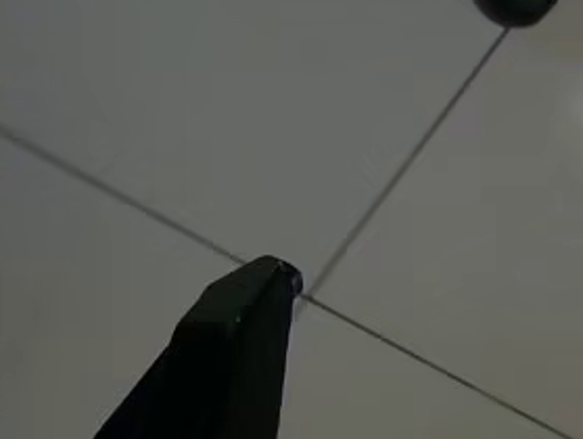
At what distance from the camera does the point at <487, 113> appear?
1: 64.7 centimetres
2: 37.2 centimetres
1
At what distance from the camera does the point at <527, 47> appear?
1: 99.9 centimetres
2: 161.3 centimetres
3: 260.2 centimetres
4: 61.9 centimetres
4
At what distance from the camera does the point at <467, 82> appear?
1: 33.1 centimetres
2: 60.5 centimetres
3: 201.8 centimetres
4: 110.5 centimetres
2
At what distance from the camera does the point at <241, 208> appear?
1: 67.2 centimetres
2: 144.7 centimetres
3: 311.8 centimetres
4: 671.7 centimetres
1
